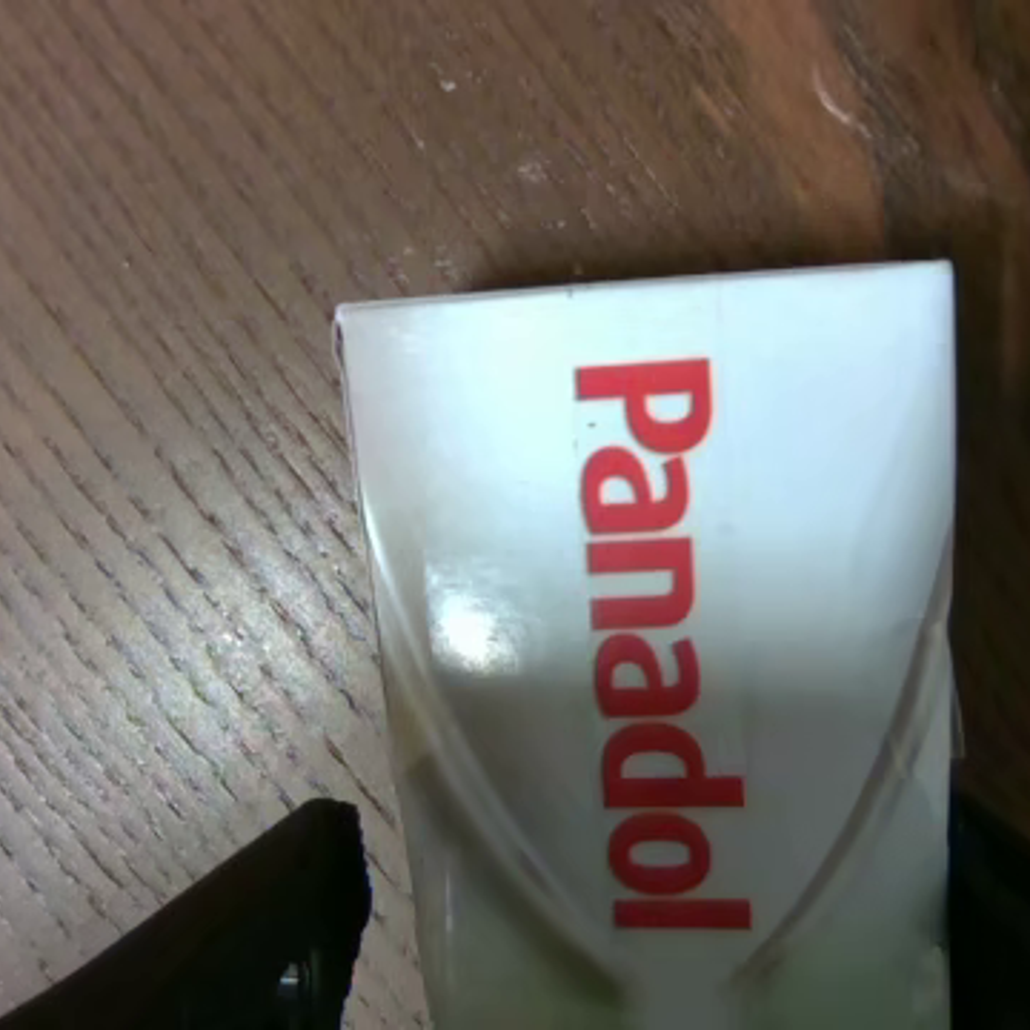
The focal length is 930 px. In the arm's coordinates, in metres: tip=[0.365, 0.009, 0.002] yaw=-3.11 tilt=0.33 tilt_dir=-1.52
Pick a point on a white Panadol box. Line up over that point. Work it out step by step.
White Panadol box: pixel (653, 630)
Spot straight below the gripper: (606, 845)
Offset right in the image ≈ 0.004 m
Offset up in the image ≈ 0.027 m
Image right, in the arm's axes = (cos(yaw), sin(yaw)) = (cos(-3.11), sin(-3.11)) = (-1.000, -0.032)
Image up, in the arm's axes = (-sin(yaw), cos(yaw)) = (0.032, -1.000)
Move = offset right × image right + offset up × image up = 0.004 × (-1.000, -0.032) + 0.027 × (0.032, -1.000) = (-0.003, -0.027) m
Target = tip + move = (0.365, 0.009) + (-0.003, -0.027) = (0.362, -0.018) m
Length of the move = √((-0.003)² + (-0.027)²) = 0.027 m
Lined up before moving (within 0.02 m)? 0.027 ≥ 0.02, so no
